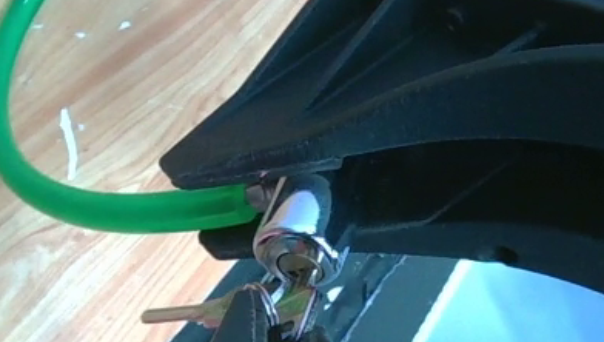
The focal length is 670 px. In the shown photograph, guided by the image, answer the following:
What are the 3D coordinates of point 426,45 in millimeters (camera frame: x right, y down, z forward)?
(30, -30, 164)

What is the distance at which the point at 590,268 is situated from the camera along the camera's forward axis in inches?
6.00

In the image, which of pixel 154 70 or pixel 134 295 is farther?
pixel 154 70

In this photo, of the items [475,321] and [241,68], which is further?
[475,321]

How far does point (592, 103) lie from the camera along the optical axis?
12.3cm

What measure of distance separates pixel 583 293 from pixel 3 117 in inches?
22.93

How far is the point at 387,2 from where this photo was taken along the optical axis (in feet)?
0.534

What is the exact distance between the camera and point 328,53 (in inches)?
6.95

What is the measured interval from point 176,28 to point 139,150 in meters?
0.073

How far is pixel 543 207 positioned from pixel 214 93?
0.843ft

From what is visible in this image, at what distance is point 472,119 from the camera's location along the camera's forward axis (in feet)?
0.451

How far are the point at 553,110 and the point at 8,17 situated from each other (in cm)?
26.0

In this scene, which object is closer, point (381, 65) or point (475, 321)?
point (381, 65)

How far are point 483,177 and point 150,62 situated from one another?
0.235 m

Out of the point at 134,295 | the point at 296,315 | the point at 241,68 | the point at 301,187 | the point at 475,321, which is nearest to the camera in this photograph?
the point at 296,315

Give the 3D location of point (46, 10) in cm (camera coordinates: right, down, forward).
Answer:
(-12.2, -7.6, 32.4)

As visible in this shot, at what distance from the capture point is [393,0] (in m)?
0.162

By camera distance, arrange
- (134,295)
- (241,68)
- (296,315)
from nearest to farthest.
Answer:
(296,315) → (134,295) → (241,68)

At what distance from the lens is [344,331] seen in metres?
0.430

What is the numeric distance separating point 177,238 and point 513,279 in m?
0.343

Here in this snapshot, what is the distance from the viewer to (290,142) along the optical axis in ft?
0.508

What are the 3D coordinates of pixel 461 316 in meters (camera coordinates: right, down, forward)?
(0.126, 0.116, 0.521)

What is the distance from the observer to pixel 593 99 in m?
0.122
